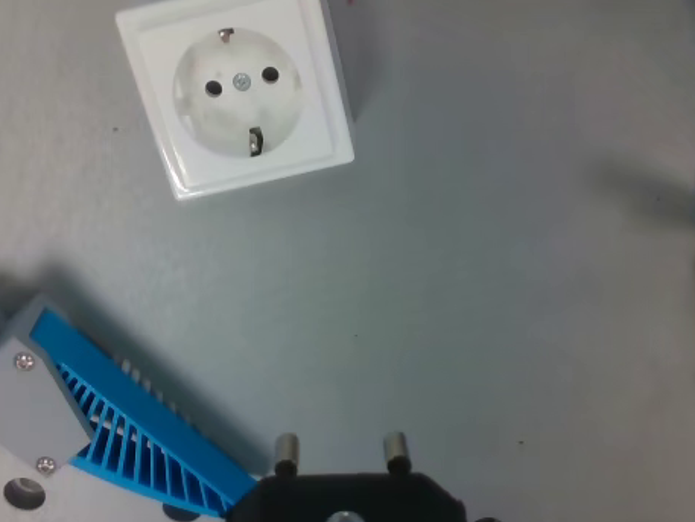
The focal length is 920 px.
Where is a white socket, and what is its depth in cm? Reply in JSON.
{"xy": [231, 47], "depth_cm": 28.8}
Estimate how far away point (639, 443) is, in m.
0.41
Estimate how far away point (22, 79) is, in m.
0.33
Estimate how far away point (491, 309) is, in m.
0.38
